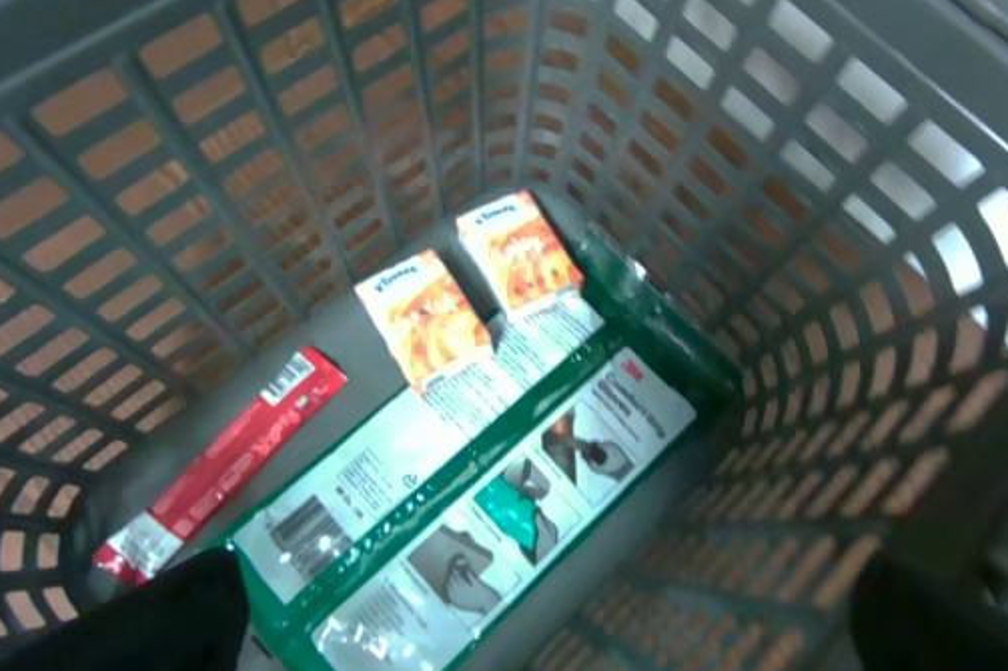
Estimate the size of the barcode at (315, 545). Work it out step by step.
Real span ≈ 3.4 cm
Opposite edges: (288, 516), (330, 562)
Span in pixels = sqrt((330 - 288)^2 + (562 - 516)^2) = 62 px
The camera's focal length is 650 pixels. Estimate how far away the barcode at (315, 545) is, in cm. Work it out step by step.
Depth = focal length * real span / span in pixels = 650 * 3.4 / 62 = 35.6 cm
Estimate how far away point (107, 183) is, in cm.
22.8
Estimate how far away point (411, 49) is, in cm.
29.0
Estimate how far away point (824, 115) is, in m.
0.26
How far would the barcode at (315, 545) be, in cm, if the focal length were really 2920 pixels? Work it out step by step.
Depth = focal length * real span / span in pixels = 2920 * 3.4 / 62 = 160.1 cm
